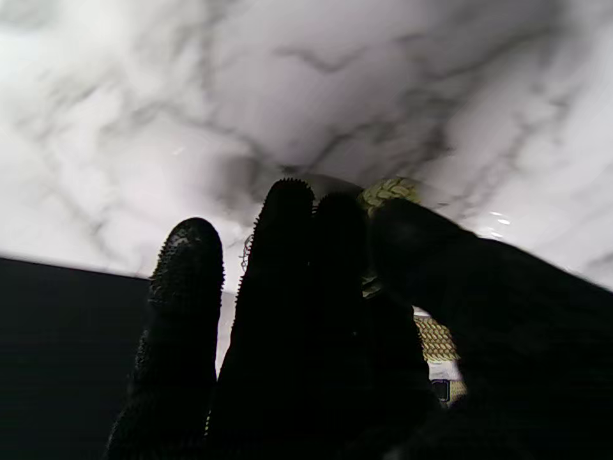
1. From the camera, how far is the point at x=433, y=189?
5.3 inches
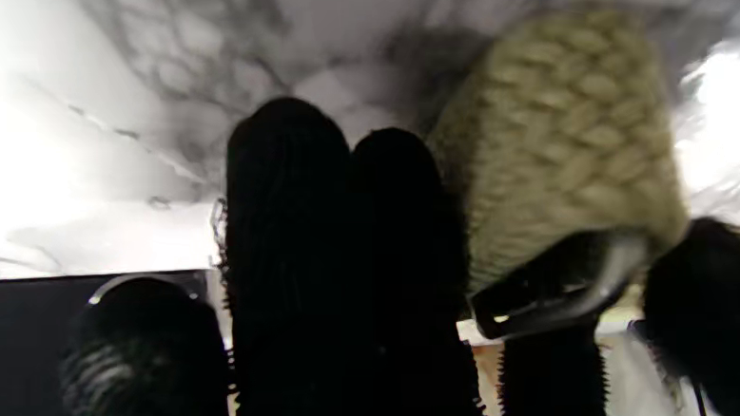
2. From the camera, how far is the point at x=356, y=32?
3.0 inches
